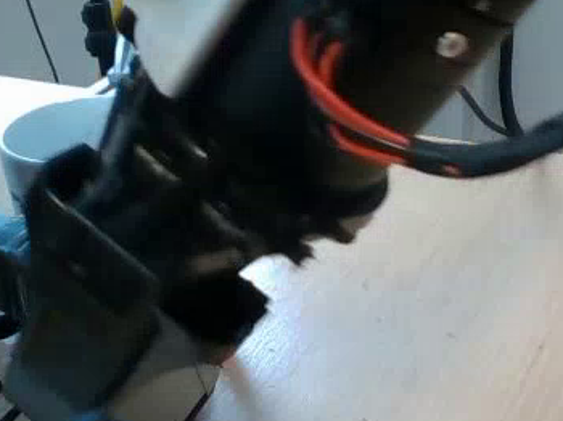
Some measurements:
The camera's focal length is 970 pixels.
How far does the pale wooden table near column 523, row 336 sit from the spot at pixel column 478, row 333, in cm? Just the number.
2.2

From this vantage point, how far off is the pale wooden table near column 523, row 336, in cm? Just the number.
47.0

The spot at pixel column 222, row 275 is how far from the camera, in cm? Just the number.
23.2

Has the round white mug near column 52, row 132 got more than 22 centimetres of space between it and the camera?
yep

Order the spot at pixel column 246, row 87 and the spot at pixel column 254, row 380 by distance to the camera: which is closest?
spot at pixel column 246, row 87

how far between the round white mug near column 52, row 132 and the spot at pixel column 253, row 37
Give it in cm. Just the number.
34.3

